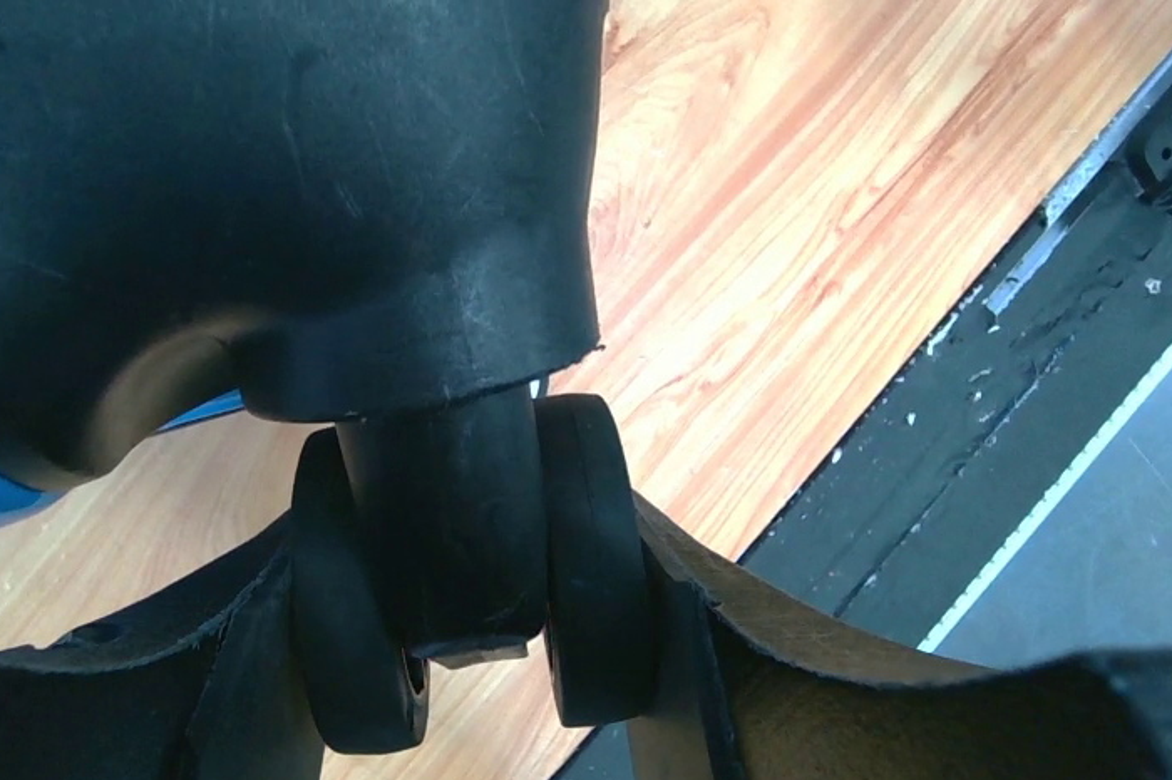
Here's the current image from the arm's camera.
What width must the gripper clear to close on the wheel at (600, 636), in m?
approx. 0.014 m
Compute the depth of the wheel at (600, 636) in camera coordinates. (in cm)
approx. 10.6 cm
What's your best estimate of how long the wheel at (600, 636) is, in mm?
approx. 52 mm
